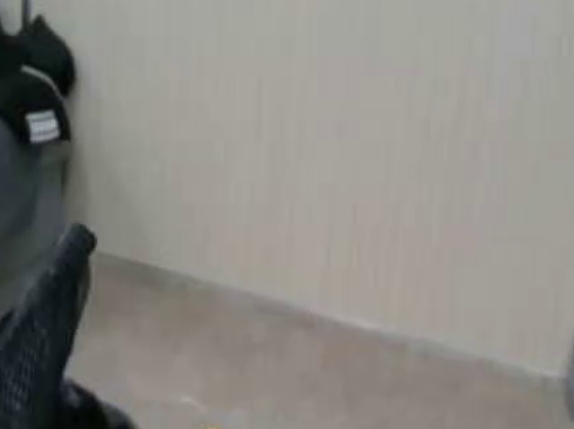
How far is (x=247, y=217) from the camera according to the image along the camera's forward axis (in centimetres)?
147.4

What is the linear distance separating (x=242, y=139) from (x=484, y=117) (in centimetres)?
51.8

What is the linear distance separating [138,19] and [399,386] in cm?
82.1

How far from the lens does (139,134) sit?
1.509m

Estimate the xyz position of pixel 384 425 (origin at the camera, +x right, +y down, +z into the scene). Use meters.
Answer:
(0.172, 0.279, 1.110)

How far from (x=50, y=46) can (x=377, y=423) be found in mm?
954

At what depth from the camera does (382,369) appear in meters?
1.281

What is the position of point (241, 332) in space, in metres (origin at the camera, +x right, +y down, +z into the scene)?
(-0.093, 0.186, 1.338)

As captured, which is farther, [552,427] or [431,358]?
[431,358]

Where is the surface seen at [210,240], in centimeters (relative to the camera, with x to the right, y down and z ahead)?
(-17.4, 4.8, 150.9)

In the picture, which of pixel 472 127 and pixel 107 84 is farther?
pixel 107 84

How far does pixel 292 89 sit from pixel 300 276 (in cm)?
31.2

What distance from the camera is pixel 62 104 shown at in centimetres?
147.1

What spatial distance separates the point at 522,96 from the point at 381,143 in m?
0.291

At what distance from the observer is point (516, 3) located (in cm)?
125.5

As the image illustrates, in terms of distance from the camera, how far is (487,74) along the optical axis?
129.1 centimetres

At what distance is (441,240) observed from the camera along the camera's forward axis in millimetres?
1365

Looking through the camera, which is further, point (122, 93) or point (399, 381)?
point (122, 93)

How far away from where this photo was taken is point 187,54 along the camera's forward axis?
144.7cm

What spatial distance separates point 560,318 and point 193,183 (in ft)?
2.733

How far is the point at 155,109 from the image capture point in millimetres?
1489
